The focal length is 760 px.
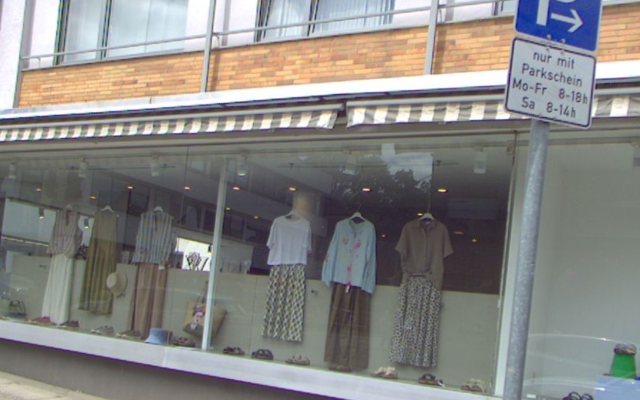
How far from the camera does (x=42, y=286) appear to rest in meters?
9.70

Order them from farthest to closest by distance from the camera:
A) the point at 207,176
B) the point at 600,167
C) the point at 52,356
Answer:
the point at 207,176
the point at 52,356
the point at 600,167

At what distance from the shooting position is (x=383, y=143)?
6789 mm

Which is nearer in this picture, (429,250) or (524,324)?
(524,324)

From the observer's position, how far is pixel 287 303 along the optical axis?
780 centimetres

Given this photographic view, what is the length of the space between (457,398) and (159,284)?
4.07 meters

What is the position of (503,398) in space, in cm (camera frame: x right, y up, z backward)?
(148, -154, -606)

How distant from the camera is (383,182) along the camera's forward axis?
334 inches

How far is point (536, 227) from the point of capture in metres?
6.35

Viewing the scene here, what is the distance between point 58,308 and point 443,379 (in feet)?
16.7

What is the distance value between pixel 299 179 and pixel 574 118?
560 cm

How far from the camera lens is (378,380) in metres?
6.46

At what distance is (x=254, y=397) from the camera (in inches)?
279

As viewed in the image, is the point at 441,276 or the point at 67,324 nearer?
the point at 441,276

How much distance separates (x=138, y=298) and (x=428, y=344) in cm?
358

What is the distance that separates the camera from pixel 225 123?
6.95 m

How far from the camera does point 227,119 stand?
695cm

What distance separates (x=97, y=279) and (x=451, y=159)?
15.1 ft

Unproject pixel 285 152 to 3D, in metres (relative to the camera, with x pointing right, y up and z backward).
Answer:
(-0.34, 0.43, -7.39)

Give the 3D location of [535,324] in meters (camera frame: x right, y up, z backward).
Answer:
(1.80, -1.01, -6.40)

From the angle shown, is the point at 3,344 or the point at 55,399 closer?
the point at 55,399

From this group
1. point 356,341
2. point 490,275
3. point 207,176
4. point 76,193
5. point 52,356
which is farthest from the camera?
point 490,275

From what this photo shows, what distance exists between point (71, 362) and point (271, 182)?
310 cm
